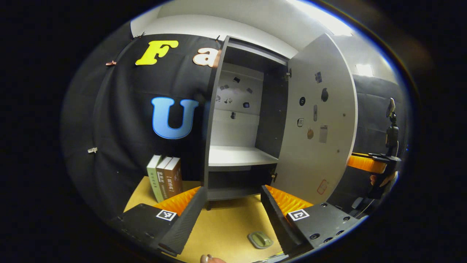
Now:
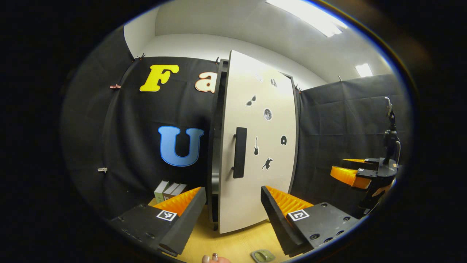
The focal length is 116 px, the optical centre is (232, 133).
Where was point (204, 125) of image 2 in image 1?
[199, 96]
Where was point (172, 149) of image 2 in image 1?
[165, 121]
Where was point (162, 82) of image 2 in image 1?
[160, 55]
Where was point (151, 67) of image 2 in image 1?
[150, 43]
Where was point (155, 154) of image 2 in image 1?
[147, 127]
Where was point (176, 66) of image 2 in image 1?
[176, 41]
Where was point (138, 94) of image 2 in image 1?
[133, 68]
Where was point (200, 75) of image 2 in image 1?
[199, 50]
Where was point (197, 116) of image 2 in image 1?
[193, 88]
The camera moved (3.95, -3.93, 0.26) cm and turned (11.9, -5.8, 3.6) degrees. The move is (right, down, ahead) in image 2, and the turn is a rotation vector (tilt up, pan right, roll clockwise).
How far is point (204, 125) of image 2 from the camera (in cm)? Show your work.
Match in image 1: (199, 96)
Lens distortion: too large to triangulate
Depth by eye ≈ 86.4 cm
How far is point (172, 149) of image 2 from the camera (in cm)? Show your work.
Match in image 1: (165, 121)
Lens distortion: too large to triangulate
Depth by eye ≈ 74.4 cm
